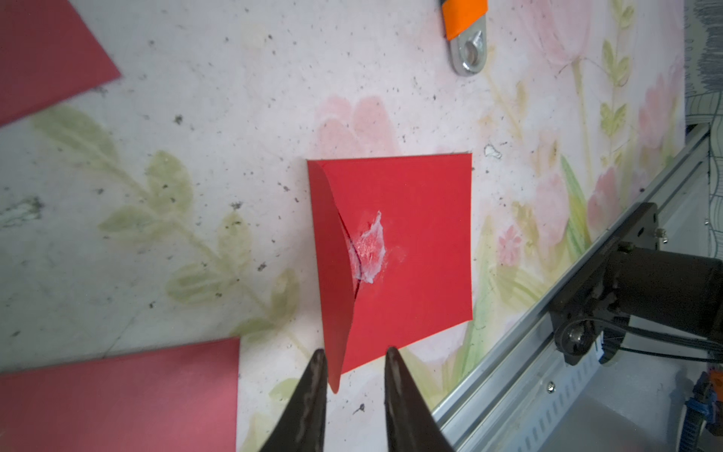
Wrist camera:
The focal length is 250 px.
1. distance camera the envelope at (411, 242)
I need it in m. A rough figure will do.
Somewhere near 0.15 m.
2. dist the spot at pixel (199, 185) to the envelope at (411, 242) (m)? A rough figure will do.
Just about 0.11 m.
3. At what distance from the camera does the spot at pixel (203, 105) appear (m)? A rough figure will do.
Looks like 0.10 m.
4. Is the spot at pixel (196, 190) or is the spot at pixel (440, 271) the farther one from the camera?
I'd go with the spot at pixel (440, 271).
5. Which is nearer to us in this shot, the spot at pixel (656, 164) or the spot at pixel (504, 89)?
The spot at pixel (504, 89) is in front.
